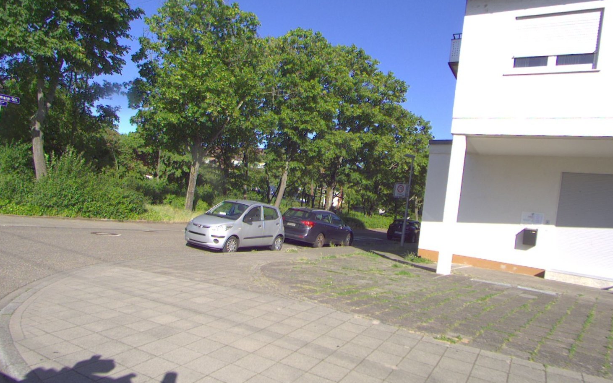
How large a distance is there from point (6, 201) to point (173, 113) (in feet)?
24.1

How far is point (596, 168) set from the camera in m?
11.4

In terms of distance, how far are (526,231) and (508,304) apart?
5472 millimetres

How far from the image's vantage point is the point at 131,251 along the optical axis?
1008 centimetres

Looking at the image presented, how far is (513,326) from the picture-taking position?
5.60m

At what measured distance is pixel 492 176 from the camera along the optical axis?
12931mm

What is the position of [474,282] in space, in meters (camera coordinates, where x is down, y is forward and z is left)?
(2.05, 9.56, -3.88)

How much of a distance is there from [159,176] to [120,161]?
663 centimetres

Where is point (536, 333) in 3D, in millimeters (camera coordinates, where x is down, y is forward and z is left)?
(1806, 5418, -3037)

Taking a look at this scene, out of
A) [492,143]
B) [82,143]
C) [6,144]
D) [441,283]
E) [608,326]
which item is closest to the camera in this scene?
[608,326]

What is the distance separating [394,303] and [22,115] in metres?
19.7

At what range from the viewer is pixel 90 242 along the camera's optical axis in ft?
35.3

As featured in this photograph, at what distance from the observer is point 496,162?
42.4 feet

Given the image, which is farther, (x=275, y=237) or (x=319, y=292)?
(x=275, y=237)

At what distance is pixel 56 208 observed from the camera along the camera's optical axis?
49.1ft

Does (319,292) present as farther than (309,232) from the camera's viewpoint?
No

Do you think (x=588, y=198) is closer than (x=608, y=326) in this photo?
No

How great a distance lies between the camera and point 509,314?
21.2 ft

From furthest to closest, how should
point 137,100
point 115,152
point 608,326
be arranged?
point 115,152, point 137,100, point 608,326

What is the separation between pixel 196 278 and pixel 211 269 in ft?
3.66

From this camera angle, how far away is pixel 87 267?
7658 millimetres

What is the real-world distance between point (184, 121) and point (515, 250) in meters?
16.7

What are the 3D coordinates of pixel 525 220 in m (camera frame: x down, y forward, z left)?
(0.85, 12.29, -6.42)
